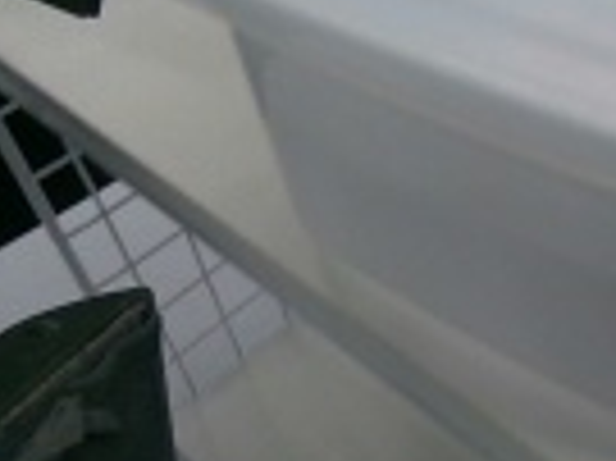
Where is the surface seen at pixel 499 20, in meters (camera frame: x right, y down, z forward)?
(0.025, -0.027, 0.128)

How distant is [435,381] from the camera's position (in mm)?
167

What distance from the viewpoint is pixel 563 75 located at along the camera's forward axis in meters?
0.116

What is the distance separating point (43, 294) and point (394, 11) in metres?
0.421

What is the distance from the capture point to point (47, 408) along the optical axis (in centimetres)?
7.6

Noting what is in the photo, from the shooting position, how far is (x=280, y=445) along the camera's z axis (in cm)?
40.0

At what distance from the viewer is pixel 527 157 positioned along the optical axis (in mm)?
119

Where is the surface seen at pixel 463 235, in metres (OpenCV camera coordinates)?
(0.024, 0.001, 0.150)

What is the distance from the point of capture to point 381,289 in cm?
18.3

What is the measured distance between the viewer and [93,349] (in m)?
0.082

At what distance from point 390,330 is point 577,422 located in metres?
0.039

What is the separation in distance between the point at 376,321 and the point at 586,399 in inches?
1.67

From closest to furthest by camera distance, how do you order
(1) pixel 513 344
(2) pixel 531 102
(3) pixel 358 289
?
(2) pixel 531 102 → (1) pixel 513 344 → (3) pixel 358 289

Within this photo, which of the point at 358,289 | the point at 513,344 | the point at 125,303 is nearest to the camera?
the point at 125,303

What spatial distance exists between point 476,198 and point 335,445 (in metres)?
0.267

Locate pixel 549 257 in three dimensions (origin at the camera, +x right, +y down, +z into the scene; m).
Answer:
(0.034, 0.004, 0.136)

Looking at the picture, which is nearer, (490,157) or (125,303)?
(125,303)

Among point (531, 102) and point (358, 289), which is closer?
point (531, 102)

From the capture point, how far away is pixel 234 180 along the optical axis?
222 millimetres

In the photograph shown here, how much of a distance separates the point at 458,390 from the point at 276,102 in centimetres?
5.6

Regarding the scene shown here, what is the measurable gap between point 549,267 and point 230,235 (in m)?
0.089

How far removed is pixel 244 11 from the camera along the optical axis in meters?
0.150
